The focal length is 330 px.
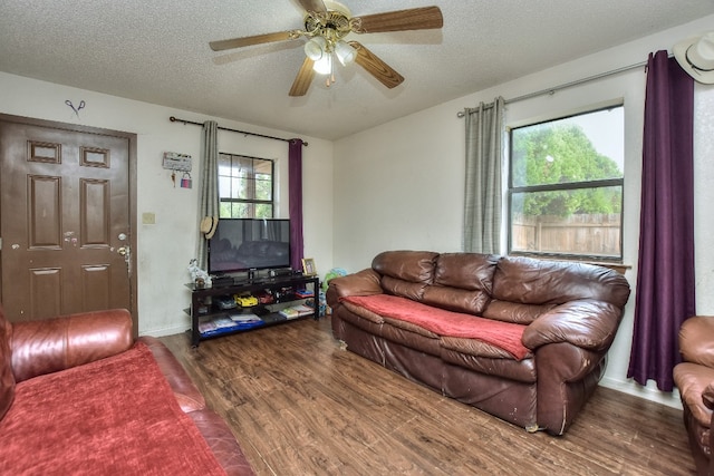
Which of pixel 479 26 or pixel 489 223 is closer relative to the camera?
pixel 479 26

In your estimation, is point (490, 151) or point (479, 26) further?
point (490, 151)

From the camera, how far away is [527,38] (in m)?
2.29

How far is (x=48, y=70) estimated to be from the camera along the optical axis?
2.74 metres

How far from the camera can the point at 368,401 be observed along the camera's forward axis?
222 cm

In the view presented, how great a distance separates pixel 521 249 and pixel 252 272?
2.88 metres

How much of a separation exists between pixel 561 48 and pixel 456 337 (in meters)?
2.25

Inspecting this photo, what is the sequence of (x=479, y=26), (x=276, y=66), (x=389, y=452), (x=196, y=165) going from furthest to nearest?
(x=196, y=165) → (x=276, y=66) → (x=479, y=26) → (x=389, y=452)

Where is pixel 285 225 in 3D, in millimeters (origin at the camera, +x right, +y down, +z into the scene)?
(-918, -156, 4180)

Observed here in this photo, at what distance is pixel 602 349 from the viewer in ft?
6.10

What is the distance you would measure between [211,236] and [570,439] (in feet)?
11.3

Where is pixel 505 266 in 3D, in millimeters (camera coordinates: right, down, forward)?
(1239, 241, 2727)

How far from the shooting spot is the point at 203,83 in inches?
117

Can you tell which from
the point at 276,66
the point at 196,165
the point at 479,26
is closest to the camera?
the point at 479,26

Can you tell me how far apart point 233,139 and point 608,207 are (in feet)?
12.8

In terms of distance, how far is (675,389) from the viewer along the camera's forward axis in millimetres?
2152

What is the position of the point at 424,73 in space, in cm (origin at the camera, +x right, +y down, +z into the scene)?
(57, -140, 279)

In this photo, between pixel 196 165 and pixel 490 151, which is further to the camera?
pixel 196 165

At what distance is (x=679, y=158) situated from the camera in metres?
2.11

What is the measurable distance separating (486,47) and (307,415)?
9.30 feet

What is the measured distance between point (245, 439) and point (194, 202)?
2759mm

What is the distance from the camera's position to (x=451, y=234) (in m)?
3.44

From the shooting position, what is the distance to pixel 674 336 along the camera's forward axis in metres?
2.09
